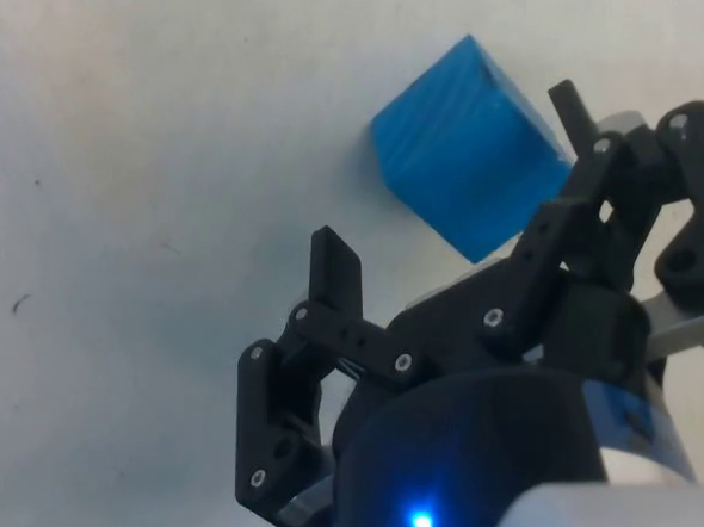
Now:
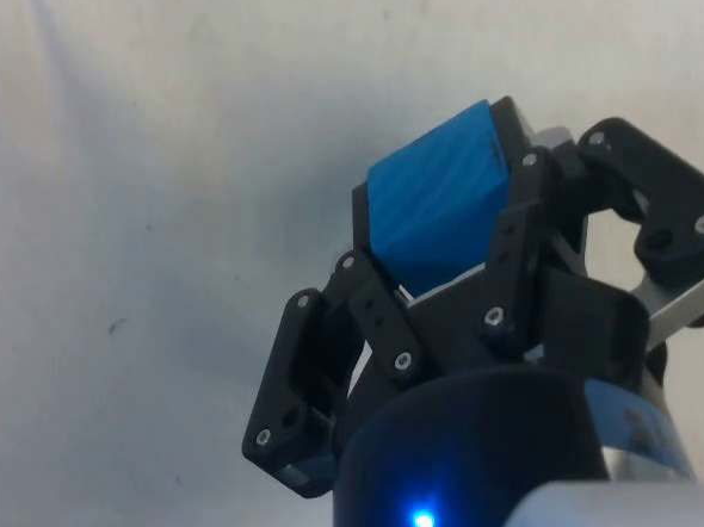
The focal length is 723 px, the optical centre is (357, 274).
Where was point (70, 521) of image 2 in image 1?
[5, 523]
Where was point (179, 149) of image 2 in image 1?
[62, 75]
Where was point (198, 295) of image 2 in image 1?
[115, 263]
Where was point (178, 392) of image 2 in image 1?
[108, 379]
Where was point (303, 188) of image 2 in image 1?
[235, 122]
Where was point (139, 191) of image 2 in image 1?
[16, 134]
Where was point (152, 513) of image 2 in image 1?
[98, 510]
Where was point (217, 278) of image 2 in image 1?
[137, 242]
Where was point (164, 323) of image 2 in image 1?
[77, 299]
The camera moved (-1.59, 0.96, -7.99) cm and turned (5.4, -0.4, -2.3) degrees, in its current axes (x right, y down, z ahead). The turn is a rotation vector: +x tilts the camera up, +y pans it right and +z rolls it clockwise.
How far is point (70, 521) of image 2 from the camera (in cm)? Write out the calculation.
Match in image 1: (5, 523)
Lens distortion: small
Without the rotation = (5, 523) rotated by (-5.4, 0.4, 2.3) degrees = (-13, 586)
Shift in x = -13 − 70 = -83 px
Pixels from centre = -13 − 357 = -370 px
Depth = (focal length × move right − pixels from centre × move ahead) ÷ shift = (723 × (-1.59) − (-370) × (-7.99)) ÷ (-83) = (-1149.57 − 2956.3) ÷ (-83) = -4105.87 ÷ (-83) = 49.5 cm
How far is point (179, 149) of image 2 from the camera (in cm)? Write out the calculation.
Match in image 1: (62, 75)
Lens distortion: small
Without the rotation = (62, 75) rotated by (-5.4, 0.4, 2.3) degrees = (81, 136)
Shift in x = 81 − 179 = -98 px
Pixels from centre = 81 − 357 = -276 px
Depth = (focal length × move right − pixels from centre × move ahead) ÷ shift = (723 × (-1.59) − (-276) × (-7.99)) ÷ (-98) = (-1149.57 − 2205.24) ÷ (-98) = -3354.81 ÷ (-98) = 34.2 cm
